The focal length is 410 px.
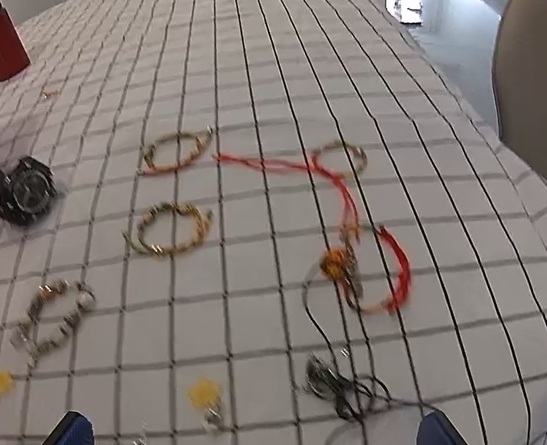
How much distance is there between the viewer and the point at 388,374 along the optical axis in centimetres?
23.8

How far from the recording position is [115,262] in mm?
311

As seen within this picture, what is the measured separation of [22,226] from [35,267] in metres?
0.061

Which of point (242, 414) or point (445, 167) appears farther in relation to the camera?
point (445, 167)

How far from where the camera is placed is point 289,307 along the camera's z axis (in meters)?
0.275

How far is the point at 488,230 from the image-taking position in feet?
1.014

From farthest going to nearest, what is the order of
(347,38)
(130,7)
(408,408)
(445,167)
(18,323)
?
(130,7), (347,38), (445,167), (18,323), (408,408)

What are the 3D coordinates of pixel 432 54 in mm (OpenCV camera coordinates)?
(963, -1079, 2239)

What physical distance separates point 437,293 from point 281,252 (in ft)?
0.391

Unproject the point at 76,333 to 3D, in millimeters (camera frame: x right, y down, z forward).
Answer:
(-148, 78, 271)

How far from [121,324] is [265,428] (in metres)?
0.129

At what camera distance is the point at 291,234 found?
0.315m

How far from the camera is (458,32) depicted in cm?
256.0

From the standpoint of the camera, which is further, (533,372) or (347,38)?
(347,38)

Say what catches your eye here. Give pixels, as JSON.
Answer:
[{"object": "tangled black cord necklace", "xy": [346, 391]}]

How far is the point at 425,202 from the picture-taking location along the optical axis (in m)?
0.331

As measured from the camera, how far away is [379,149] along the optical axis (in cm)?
37.6
